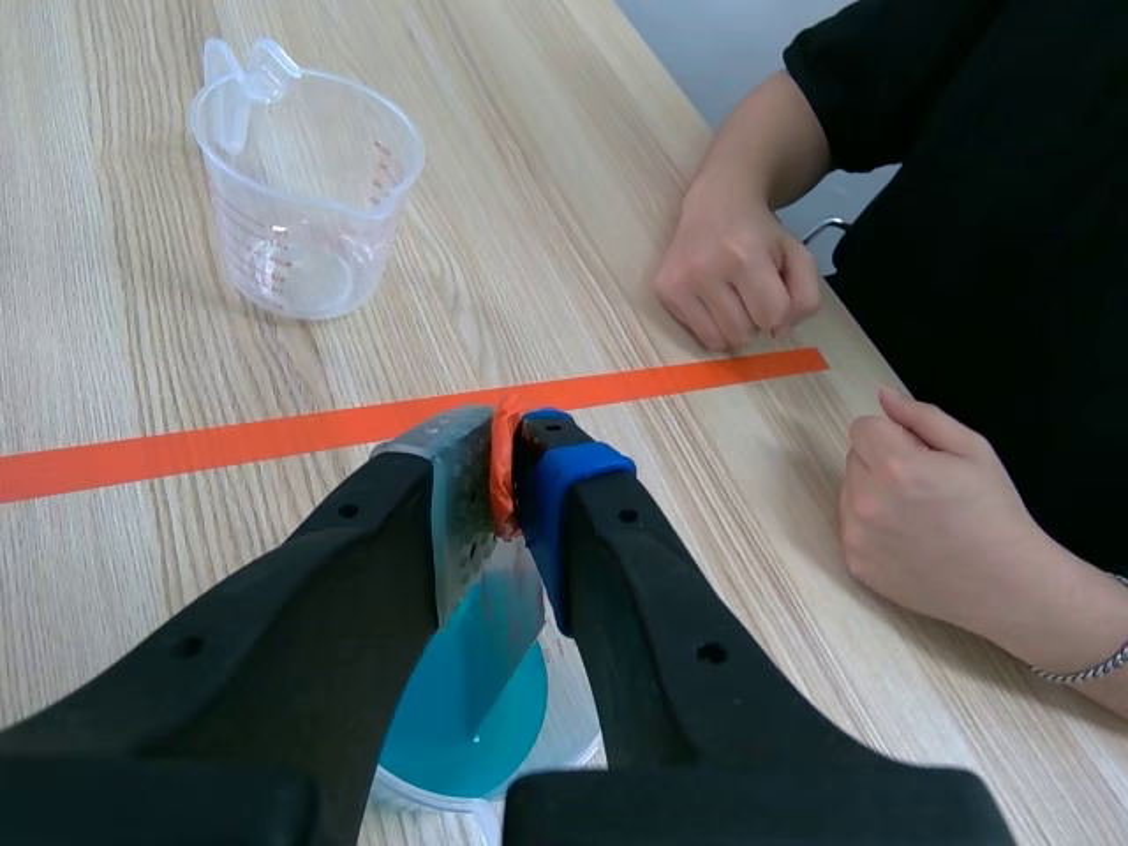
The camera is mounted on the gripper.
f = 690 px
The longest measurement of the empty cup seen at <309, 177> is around 11.1 cm.
